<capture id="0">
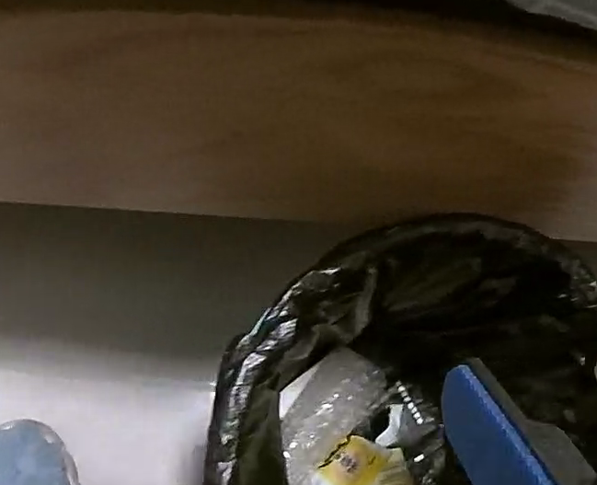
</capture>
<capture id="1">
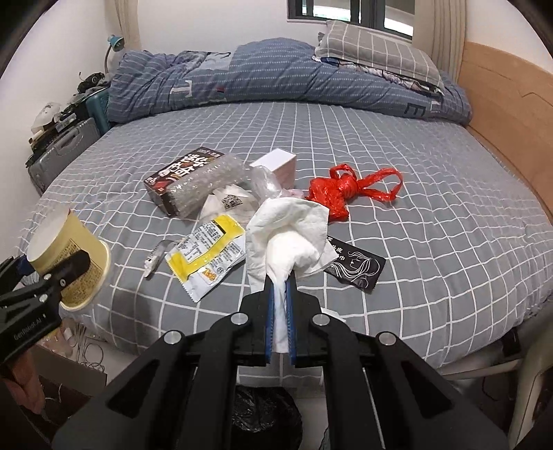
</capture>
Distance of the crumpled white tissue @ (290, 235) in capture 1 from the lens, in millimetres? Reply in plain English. That's 128 millimeters.
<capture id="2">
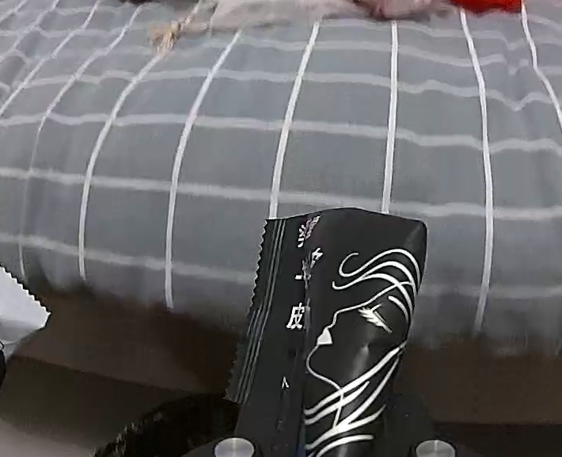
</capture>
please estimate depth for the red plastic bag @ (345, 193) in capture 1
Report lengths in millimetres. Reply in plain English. I'd say 327 millimeters.
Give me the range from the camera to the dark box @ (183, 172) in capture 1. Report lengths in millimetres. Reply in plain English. 338 millimeters from the camera.
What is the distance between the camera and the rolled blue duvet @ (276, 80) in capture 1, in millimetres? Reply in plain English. About 738 millimeters from the camera.
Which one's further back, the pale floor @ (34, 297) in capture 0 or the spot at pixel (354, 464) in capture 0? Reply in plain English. I think the pale floor @ (34, 297) in capture 0.
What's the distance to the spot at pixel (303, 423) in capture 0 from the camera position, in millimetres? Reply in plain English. Estimated at 506 millimeters.
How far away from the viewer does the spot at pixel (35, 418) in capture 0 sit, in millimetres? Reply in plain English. It's about 498 millimeters away.
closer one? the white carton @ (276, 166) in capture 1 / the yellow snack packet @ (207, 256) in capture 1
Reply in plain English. That's the yellow snack packet.
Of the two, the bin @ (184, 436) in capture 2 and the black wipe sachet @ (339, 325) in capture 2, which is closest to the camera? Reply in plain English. Looks like the black wipe sachet.
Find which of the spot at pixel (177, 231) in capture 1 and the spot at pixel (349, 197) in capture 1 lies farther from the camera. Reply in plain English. It's the spot at pixel (349, 197) in capture 1.
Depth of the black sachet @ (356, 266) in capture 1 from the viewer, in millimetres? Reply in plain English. The camera is 253 millimeters from the black sachet @ (356, 266) in capture 1.
